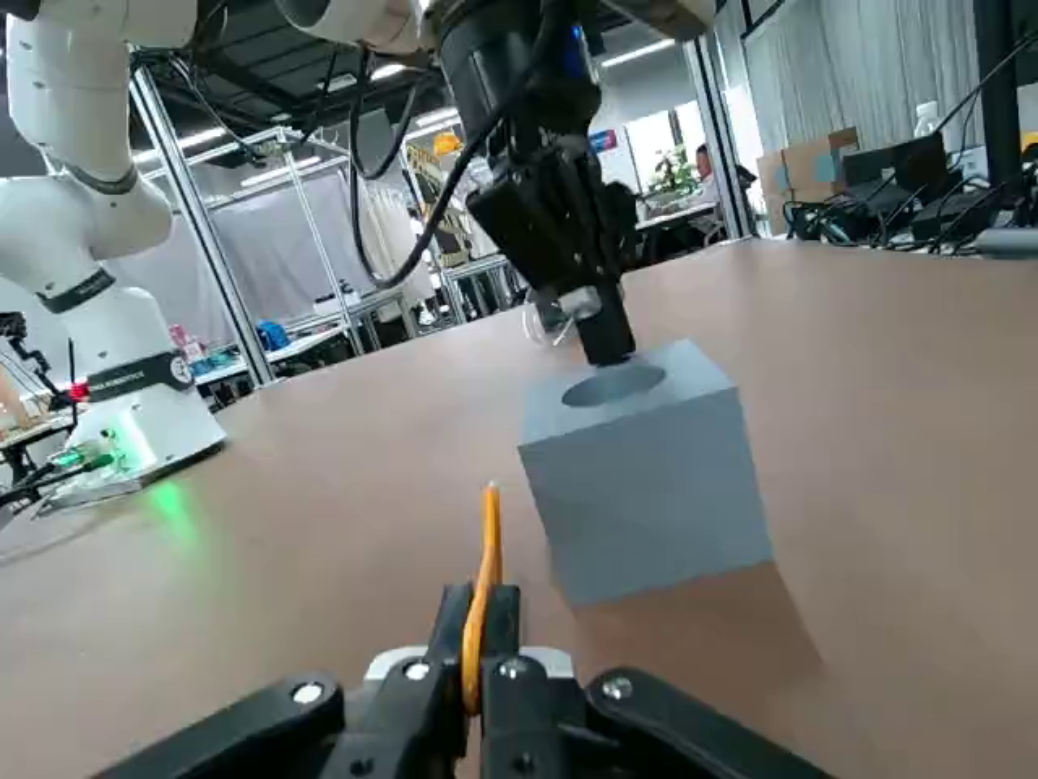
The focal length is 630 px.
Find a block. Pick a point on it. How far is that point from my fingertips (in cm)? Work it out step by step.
Where the fingertips would meet: at (486, 612), depth ≈ 15.6 cm
Block: at (636, 455), depth ≈ 24.8 cm
Forward = object depth - fingertip depth = 24.8 - 15.6 = 9.2 cm
Right of the fingertips ≈ 5.4 cm
Down from the fingertips ≈ -3.0 cm
Straight-line distance = √(forward² + right² + down²) = √(9.2² + 5.4² + (-3.0)²) = 11.1 cm
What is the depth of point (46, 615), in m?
0.459
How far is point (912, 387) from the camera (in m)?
0.389
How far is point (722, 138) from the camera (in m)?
1.313
